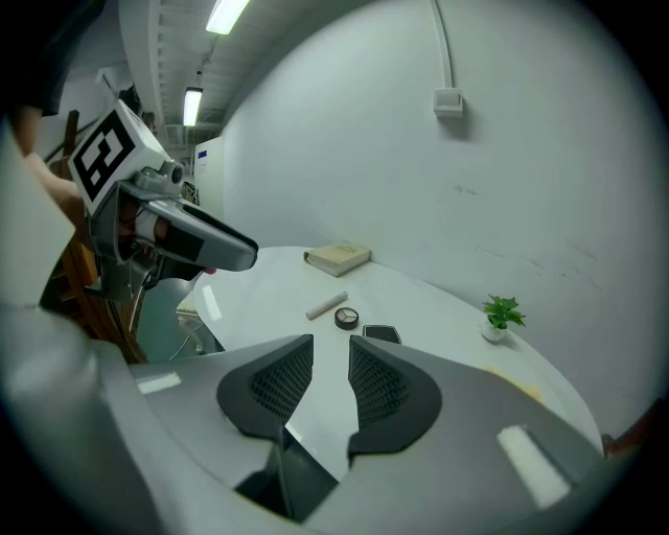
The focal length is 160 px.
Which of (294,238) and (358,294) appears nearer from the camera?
(358,294)

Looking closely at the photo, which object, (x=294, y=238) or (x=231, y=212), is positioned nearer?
(x=294, y=238)

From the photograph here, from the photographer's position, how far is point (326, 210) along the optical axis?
75.4 cm

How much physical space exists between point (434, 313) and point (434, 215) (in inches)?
11.83

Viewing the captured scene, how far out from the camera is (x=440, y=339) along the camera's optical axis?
0.28 meters

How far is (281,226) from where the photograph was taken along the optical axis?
3.572ft

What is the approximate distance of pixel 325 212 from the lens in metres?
0.76

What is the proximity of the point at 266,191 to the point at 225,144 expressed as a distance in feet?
6.50

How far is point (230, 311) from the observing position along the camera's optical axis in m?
0.30

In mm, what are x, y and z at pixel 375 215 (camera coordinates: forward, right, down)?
(586, 156, -182)

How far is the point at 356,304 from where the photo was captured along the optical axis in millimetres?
379

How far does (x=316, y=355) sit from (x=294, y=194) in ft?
2.97

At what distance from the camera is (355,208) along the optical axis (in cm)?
63.9

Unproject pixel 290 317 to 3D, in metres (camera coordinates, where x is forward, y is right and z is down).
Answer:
(0.318, -0.096, 0.115)

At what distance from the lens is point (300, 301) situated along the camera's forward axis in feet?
1.22

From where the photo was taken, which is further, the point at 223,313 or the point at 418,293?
the point at 418,293

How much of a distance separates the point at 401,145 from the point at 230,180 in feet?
7.73

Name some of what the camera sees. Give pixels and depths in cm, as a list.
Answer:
- round compact (346,318): 30.9 cm
- black compact (383,332): 27.4 cm
- stick (326,304): 34.6 cm
